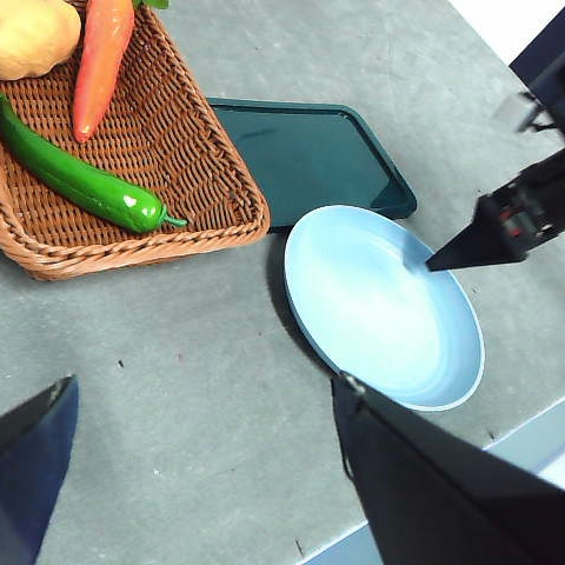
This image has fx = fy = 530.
(1) Estimate the sideways and vertical offset of the carrot seen at (102,65) from the gripper's line of sight.
A) 8.1 cm to the right, 8.4 cm down
B) 8.1 cm to the right, 8.4 cm up
C) 8.1 cm to the left, 8.4 cm down
D) 8.1 cm to the left, 8.4 cm up
Solution: D
(2) What's the approach distance from the fingertips to the pepper seen at (75,177)?
A) 38.6 cm
B) 25.5 cm
C) 58.3 cm
D) 88.1 cm
Solution: B
(3) does the wicker basket seen at (210,206) fall within 10 cm of gripper tips
A) Yes
B) No
Solution: B
(4) For the next grasp on the pepper seen at (75,177), shift left or shift right?
A) left
B) right
Solution: A
(5) Fingertips: closer than 46 cm to the potato seen at (19,35)?
A) Yes
B) No
Solution: A
(6) camera view, up or down, to get the fingers pointed at the pepper seen at (75,177)
A) down
B) up
Solution: B
